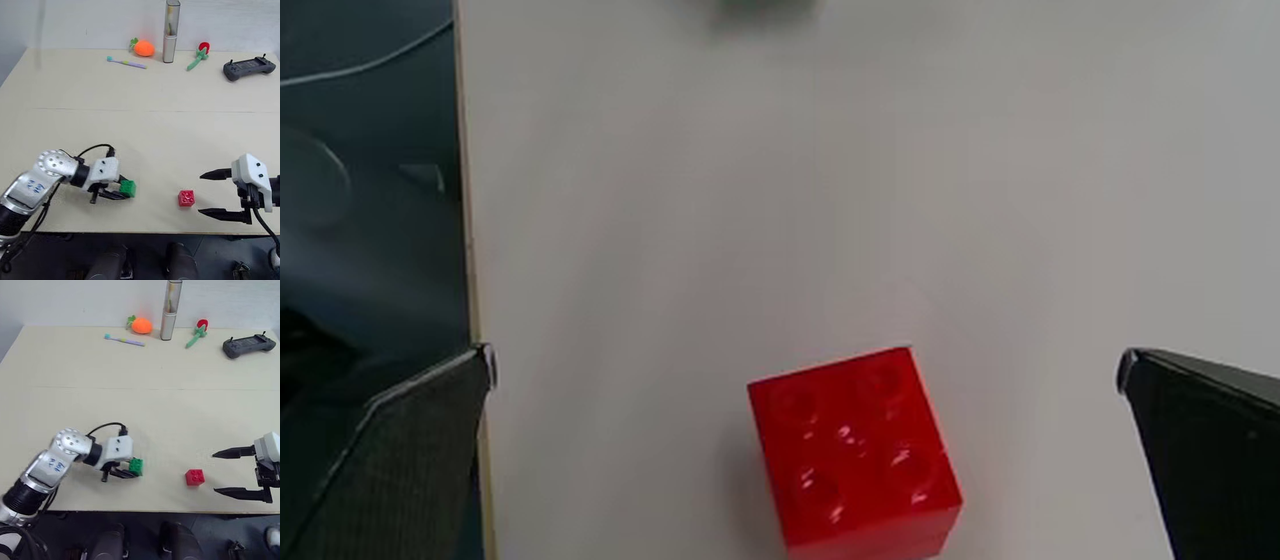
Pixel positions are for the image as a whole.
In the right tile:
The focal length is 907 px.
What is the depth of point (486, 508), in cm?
19.2
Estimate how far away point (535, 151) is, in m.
0.236
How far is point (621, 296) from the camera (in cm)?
21.3
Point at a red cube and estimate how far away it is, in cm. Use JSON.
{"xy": [853, 465], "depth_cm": 15.1}
